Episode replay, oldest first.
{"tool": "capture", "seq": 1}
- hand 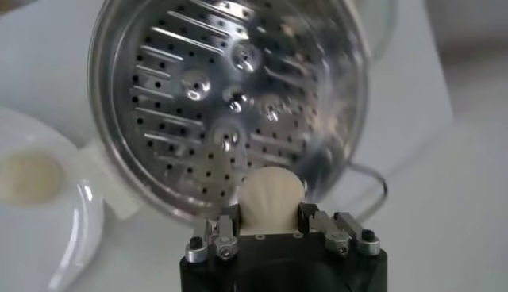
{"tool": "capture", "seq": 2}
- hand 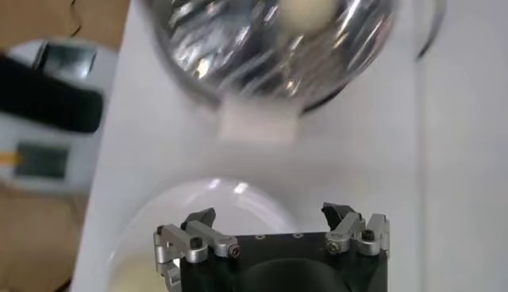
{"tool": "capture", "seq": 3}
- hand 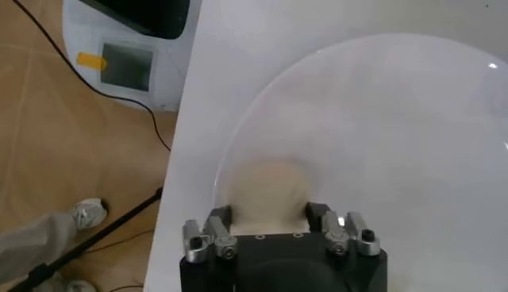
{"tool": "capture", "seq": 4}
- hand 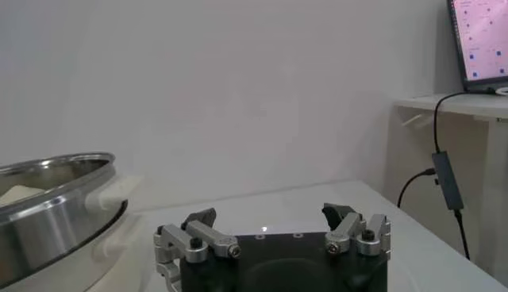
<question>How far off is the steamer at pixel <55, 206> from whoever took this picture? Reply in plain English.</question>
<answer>It's 28.7 cm away.</answer>
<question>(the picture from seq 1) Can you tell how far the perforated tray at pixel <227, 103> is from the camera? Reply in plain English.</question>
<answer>About 32.7 cm.</answer>
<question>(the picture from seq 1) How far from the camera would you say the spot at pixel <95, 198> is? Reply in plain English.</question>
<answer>The depth is 42.4 cm.</answer>
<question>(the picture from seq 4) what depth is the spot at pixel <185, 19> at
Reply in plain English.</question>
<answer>It's 64.1 cm away.</answer>
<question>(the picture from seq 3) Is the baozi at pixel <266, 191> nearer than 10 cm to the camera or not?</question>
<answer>no</answer>
